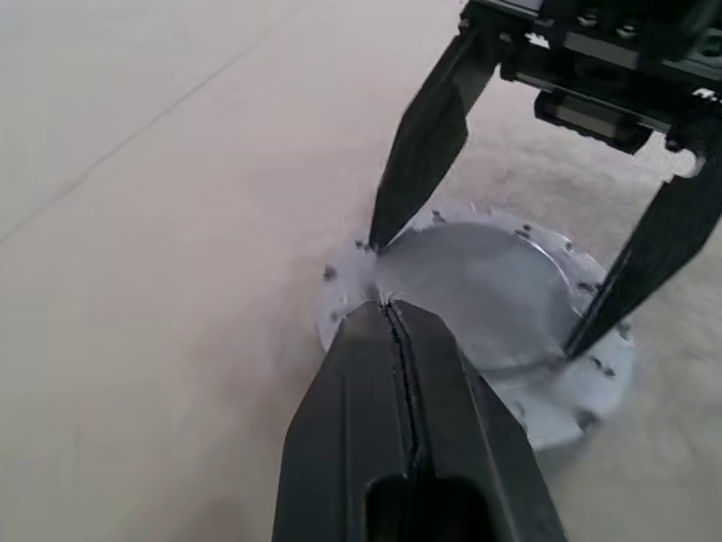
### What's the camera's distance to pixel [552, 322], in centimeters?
15.5

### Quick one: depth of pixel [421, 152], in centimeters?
16.8

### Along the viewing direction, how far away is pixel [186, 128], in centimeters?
30.2

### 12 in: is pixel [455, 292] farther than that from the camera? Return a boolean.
False

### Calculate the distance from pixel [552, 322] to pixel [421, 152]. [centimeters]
6.6

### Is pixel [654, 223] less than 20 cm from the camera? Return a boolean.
True

